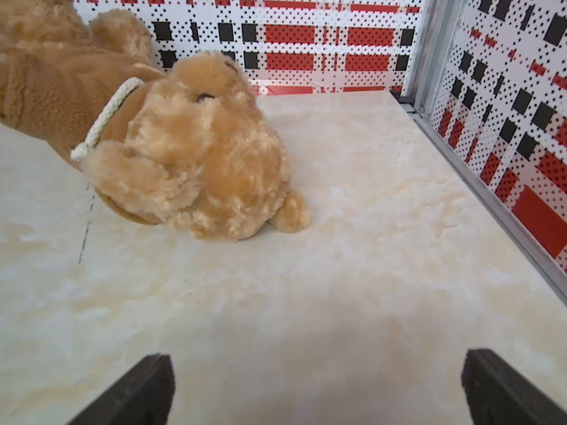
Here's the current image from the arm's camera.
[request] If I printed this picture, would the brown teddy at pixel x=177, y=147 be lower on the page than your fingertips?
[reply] No.
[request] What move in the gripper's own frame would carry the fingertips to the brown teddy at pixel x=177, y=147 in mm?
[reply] Roughly 78 millimeters left, 32 millimeters up and 110 millimeters forward.
